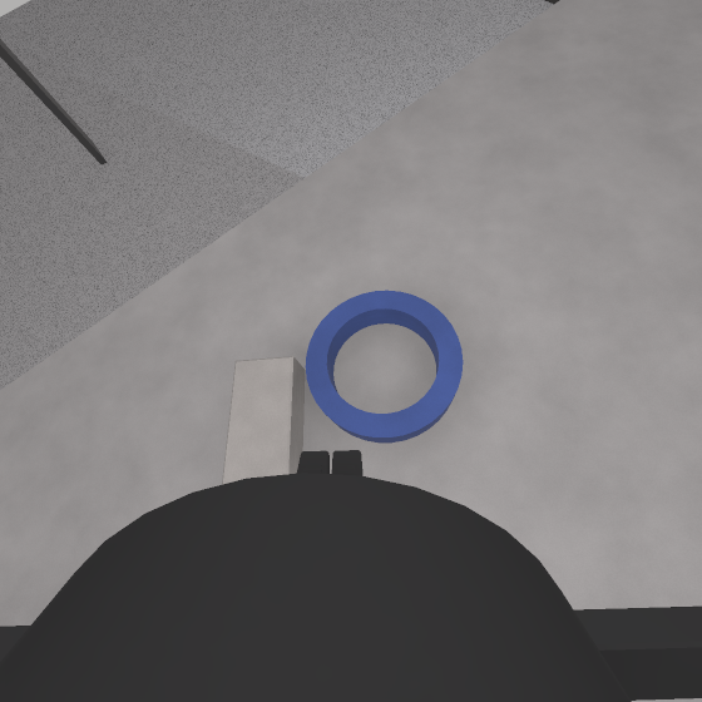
camera to the block at pixel <265, 419> distance pls
A. 0.388 m
B. 0.226 m
C. 0.132 m
D. 0.667 m
-> B.
Please tell me the depth of the point at <440, 321> as seen from the camera.
A. 0.168 m
B. 0.242 m
C. 0.500 m
D. 0.348 m
-> B.
Compute the norm of the vector from the point at <440, 321> to the block at pixel <265, 419>.
A. 0.270 m
B. 0.134 m
-> B.
Is the point at <656, 409> or the point at <643, 70> the nearer one?
A. the point at <656, 409>
B. the point at <643, 70>
-> A.
